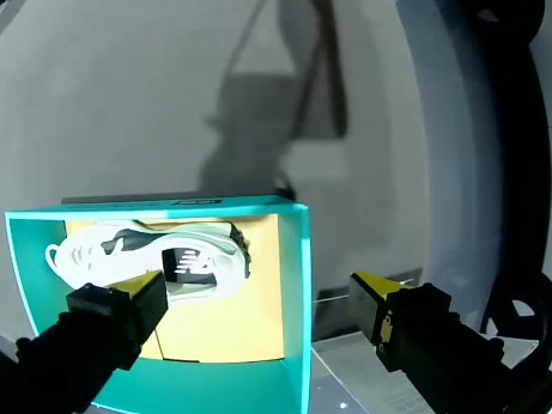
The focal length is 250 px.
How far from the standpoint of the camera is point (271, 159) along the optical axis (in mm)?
361

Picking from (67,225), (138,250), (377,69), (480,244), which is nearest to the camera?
(138,250)

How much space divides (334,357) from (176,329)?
0.283 meters

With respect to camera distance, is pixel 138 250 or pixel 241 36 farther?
pixel 241 36

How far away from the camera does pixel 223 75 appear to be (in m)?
0.338

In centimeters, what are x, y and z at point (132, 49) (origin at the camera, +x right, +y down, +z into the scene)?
(-23.8, -25.5, 30.9)

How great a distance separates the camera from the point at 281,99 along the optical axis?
0.355m

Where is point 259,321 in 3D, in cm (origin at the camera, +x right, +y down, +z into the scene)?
(-2.6, 18.3, 37.7)

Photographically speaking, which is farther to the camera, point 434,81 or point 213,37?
point 434,81

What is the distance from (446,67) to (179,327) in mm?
729

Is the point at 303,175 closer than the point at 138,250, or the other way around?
the point at 138,250

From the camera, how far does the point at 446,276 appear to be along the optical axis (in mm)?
437

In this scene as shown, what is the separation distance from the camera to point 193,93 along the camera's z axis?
13.16 inches

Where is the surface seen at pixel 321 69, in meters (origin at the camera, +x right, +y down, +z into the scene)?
(0.074, -0.217, 0.358)

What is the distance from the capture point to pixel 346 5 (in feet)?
1.151

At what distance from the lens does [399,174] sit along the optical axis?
0.395 meters

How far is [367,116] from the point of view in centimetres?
37.7

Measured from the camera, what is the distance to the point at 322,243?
38.4cm

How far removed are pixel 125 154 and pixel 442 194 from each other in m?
0.561

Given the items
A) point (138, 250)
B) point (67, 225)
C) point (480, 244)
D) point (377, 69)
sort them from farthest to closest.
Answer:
point (480, 244) > point (377, 69) > point (67, 225) > point (138, 250)

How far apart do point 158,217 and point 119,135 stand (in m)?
0.210

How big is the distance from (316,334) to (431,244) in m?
0.272

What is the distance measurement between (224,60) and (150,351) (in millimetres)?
501
